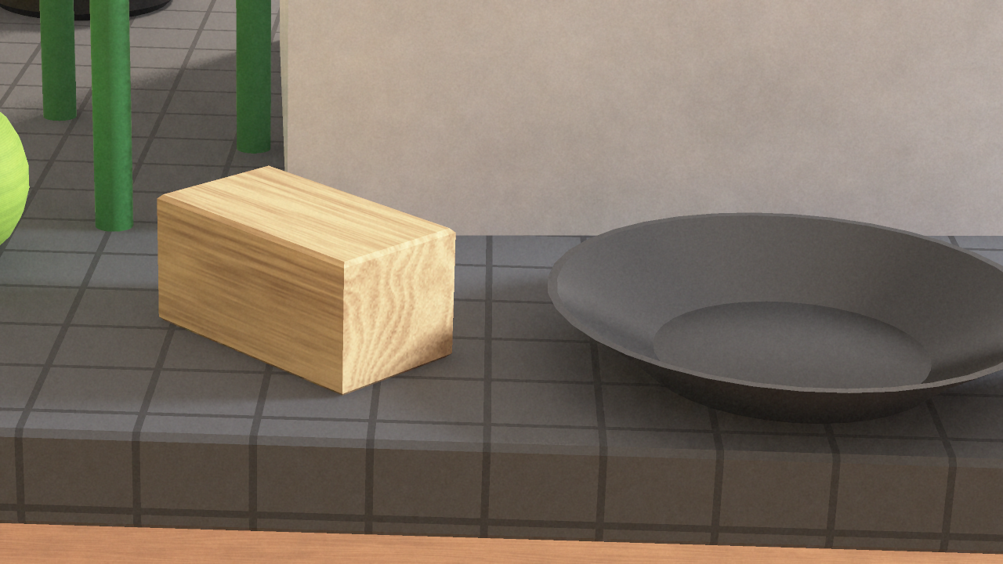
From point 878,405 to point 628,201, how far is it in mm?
179

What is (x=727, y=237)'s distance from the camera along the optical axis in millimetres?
799

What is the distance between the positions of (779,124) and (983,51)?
0.075m

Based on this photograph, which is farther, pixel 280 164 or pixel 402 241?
pixel 280 164

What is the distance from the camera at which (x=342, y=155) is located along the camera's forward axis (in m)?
0.831

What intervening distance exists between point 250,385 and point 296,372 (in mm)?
15

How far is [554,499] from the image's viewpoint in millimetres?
687

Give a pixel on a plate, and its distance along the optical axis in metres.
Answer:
(787, 312), 0.776 metres

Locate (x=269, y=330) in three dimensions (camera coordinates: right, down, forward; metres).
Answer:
(-0.070, 0.015, 0.724)

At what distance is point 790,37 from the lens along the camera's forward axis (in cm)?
83.1

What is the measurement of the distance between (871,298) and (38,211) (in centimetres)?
29.4

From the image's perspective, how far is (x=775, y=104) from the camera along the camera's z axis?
2.755ft

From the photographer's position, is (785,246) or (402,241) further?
(785,246)

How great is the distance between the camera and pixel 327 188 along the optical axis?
2.483 feet

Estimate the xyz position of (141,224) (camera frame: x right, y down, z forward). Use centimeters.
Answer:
(-12.6, -2.0, 84.5)

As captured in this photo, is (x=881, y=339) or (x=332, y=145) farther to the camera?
(x=332, y=145)

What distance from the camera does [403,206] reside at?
2.755 feet

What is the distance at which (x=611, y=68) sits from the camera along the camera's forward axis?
32.65 inches
